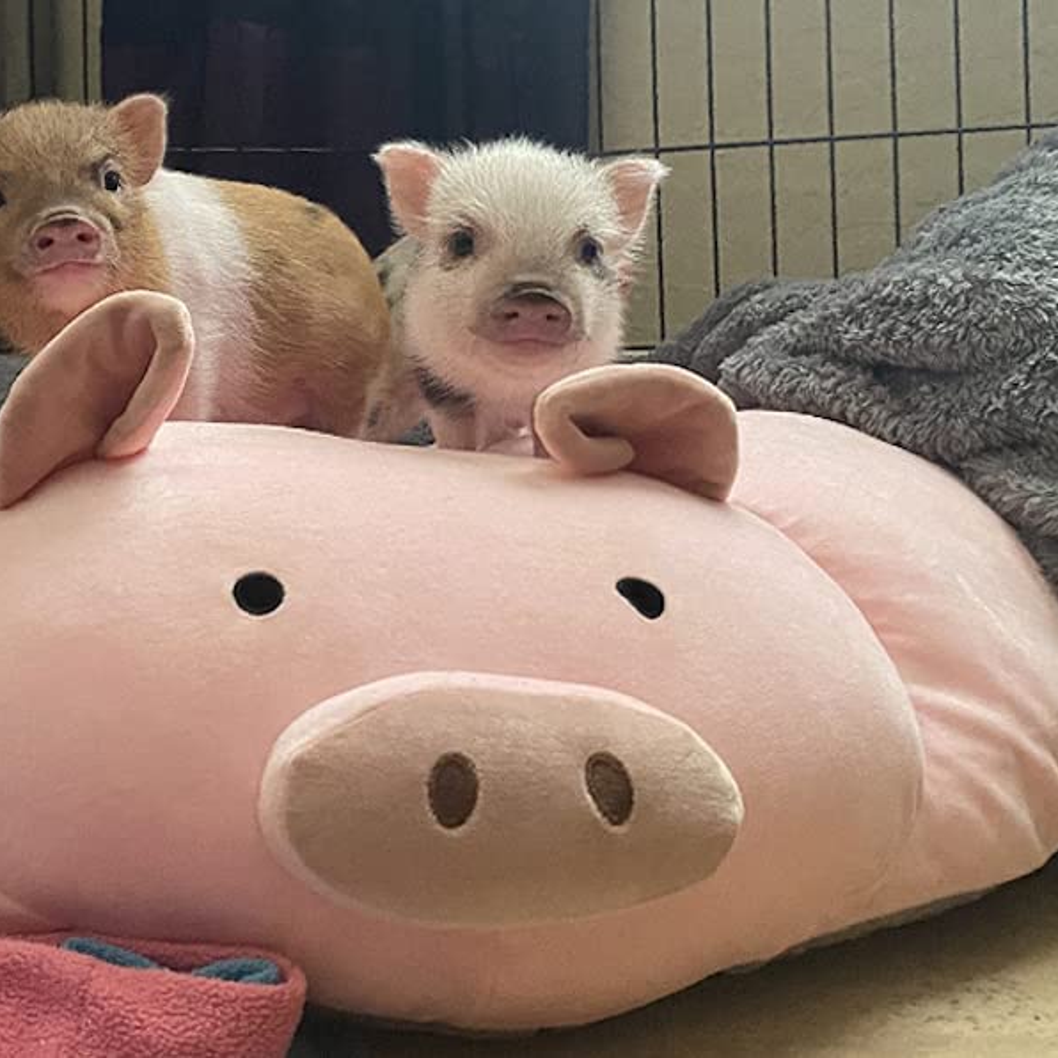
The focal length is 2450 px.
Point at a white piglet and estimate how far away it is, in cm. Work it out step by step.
Pixel: (506, 277)
Edge pixels: (435, 441), (563, 153)
Apparent span = sqrt((563 - 435)^2 + (441 - 153)^2) = 315 px
True span ≈ 14.2 cm
Distance = focal length * true span / apparent span = 2450 * 14.2 / 315 = 110.4 cm
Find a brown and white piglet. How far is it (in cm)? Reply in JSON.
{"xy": [178, 244], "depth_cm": 121.4}
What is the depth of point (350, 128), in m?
1.820
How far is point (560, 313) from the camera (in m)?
1.045
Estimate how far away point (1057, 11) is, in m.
1.686
